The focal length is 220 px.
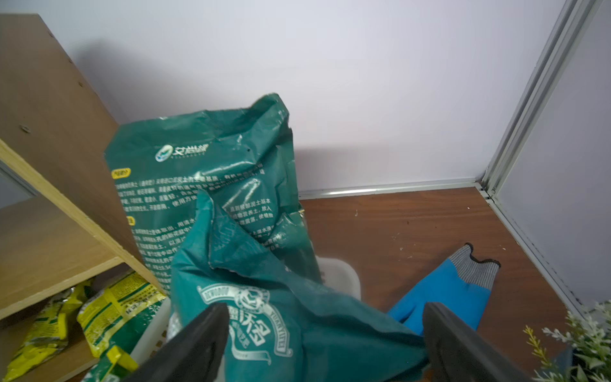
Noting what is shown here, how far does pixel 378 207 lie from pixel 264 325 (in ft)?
1.46

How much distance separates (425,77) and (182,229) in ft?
1.52

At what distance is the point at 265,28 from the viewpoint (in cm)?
36.9

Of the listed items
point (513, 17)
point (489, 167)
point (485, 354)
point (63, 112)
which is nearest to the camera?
point (485, 354)

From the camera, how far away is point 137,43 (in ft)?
1.28

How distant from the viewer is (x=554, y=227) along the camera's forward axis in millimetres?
390

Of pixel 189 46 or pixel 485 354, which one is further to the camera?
pixel 189 46

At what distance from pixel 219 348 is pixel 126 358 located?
20.5cm

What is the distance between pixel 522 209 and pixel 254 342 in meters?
0.59

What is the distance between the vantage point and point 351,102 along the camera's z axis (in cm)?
44.0

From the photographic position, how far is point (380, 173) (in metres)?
0.55

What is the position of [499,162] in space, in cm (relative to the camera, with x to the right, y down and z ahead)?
(45.1, -6.1, 49.3)

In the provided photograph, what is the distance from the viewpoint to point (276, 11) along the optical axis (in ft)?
1.17

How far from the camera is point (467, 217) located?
48.0 cm

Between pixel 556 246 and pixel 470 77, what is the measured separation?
331 millimetres

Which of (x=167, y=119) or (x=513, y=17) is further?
(x=513, y=17)

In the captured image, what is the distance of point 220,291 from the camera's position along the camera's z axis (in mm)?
158

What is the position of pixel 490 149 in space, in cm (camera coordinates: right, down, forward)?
(43.1, -9.1, 49.5)

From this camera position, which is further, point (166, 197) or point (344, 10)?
point (344, 10)

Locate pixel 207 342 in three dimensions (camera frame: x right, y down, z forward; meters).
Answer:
(-0.032, 0.047, 0.073)

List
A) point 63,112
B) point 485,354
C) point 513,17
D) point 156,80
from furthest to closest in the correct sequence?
point 156,80 → point 513,17 → point 63,112 → point 485,354

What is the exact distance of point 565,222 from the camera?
37.2 centimetres

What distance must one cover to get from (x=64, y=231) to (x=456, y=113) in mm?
715
